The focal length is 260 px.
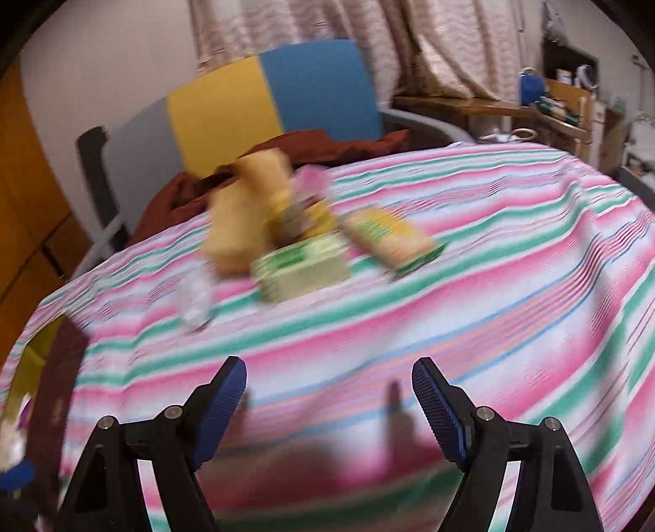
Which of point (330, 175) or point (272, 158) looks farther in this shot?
point (330, 175)

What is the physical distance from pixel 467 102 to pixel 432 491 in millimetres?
1160

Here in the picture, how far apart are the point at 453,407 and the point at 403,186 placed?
296 mm

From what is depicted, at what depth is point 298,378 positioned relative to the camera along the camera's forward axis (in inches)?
6.04

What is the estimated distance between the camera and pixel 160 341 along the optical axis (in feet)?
0.66

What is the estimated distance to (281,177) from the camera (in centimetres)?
27.4

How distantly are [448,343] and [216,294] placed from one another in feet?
0.67

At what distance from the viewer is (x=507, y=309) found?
15.4cm

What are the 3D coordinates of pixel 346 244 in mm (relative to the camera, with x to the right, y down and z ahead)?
(19, -21, 250)

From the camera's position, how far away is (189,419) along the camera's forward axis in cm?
6.4

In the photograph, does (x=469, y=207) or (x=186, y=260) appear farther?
(x=186, y=260)

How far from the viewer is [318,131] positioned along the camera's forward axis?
0.53 m

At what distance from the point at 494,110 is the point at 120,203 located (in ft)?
5.03

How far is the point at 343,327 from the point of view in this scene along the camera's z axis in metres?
0.18

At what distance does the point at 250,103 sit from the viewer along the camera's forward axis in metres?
0.76

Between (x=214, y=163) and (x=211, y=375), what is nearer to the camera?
(x=211, y=375)

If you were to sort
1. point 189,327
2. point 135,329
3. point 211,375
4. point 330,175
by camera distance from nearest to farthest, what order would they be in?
point 211,375, point 189,327, point 135,329, point 330,175

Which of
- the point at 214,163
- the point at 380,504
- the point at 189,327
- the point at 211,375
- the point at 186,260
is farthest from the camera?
the point at 214,163

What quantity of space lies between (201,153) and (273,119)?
0.28 m

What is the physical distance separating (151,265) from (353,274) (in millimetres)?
304

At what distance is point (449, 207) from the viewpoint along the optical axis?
26.5 cm

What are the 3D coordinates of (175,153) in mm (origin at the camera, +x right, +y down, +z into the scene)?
(-558, -431, 778)

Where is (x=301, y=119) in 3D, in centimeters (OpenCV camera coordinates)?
(-9.1, -52.7, 82.2)
